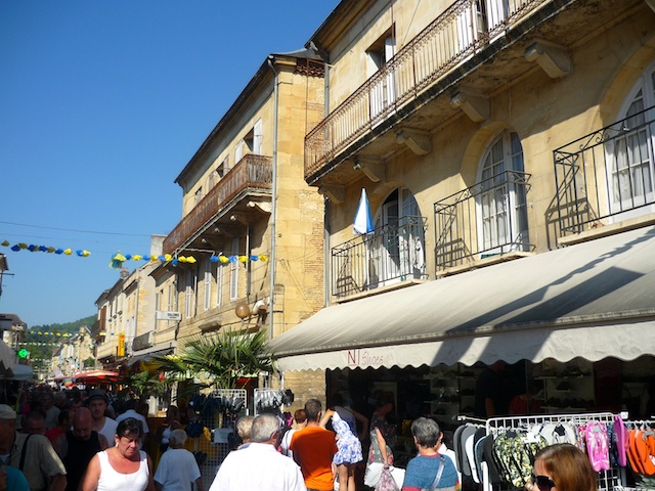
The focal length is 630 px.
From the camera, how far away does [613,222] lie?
782cm

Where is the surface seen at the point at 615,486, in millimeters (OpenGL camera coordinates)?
(2519, -2107, -5535)

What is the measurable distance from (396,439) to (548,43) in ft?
21.8

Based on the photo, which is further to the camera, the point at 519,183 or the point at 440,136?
the point at 440,136

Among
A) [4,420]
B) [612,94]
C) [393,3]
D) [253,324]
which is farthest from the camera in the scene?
[253,324]

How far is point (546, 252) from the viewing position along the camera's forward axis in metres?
8.38

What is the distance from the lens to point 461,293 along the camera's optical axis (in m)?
8.27

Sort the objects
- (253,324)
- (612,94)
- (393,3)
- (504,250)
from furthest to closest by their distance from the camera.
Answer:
(253,324) → (393,3) → (504,250) → (612,94)

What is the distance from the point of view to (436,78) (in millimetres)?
10258

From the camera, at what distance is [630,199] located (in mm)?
7699

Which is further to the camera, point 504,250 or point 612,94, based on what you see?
point 504,250

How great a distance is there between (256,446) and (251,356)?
28.2 feet

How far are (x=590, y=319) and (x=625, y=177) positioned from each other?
347cm

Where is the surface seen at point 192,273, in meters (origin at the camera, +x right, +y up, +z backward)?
(-5.52, -1.16, -25.98)

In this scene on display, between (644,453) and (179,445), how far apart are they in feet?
13.8

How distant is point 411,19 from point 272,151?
6.71 meters

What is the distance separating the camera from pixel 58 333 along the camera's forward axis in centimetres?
3722

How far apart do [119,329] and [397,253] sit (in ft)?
139

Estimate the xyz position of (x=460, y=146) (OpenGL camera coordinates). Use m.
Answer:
(2.20, 1.64, -10.51)

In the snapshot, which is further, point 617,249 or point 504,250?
point 504,250

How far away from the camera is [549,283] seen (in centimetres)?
664

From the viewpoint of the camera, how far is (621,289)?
5.29 m

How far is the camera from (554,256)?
772cm
